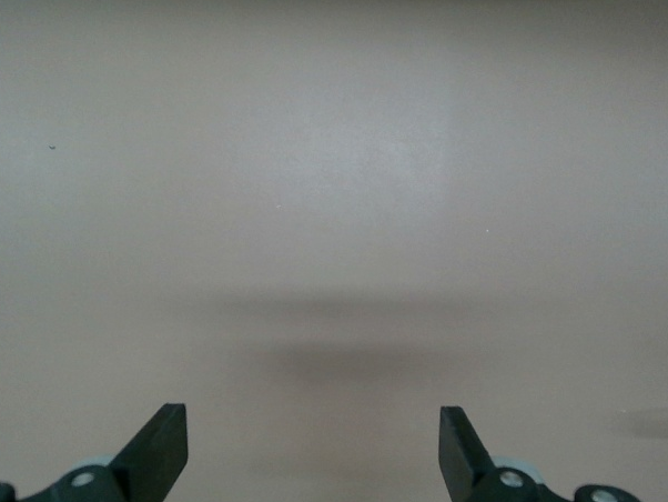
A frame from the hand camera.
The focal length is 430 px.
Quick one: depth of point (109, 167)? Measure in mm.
About 575 millimeters
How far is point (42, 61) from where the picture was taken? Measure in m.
About 0.567 meters
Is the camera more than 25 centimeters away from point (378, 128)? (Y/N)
Y
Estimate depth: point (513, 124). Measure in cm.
About 54.3 centimeters
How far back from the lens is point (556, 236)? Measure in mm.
About 553 millimeters
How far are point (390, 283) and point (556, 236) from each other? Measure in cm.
About 22.5 centimeters
